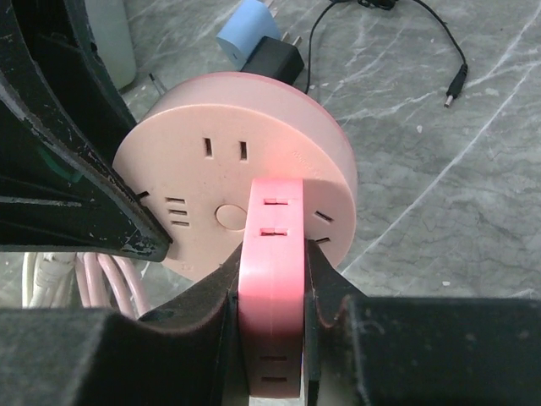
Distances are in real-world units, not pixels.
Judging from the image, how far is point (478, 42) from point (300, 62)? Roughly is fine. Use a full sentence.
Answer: distance from point (478, 42) to point (300, 62) is roughly 0.13m
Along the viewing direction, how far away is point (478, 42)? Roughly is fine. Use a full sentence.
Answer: Point (478, 42) has a depth from the camera of 0.26m.
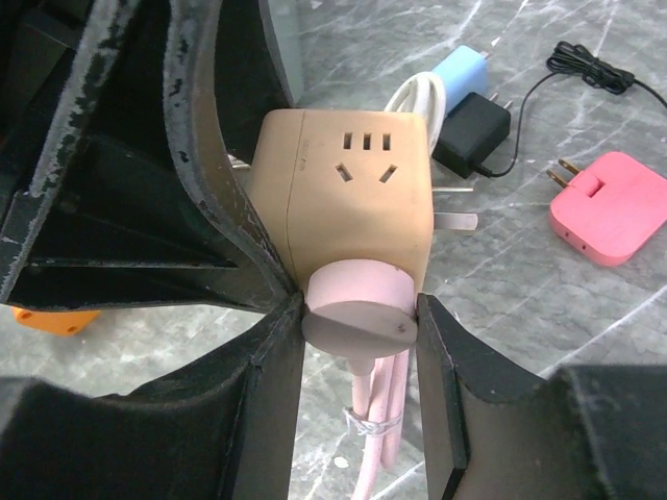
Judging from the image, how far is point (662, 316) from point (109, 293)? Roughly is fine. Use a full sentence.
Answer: distance from point (662, 316) to point (109, 293) is roughly 0.27m
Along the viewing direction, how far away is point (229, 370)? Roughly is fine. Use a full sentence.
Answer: Point (229, 370) has a depth from the camera of 0.09m.
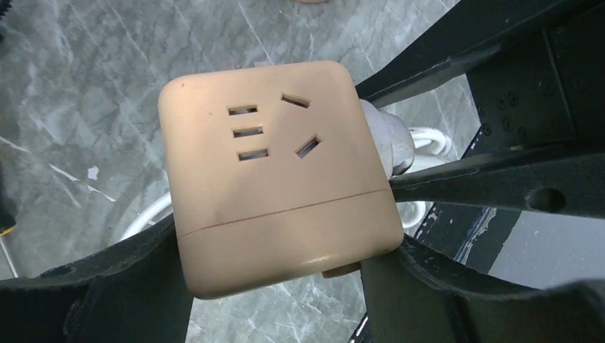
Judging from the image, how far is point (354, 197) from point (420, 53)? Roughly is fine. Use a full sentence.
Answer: distance from point (354, 197) to point (420, 53) is roughly 0.06m
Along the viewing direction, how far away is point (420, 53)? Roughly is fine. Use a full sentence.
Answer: Point (420, 53) has a depth from the camera of 0.12m.
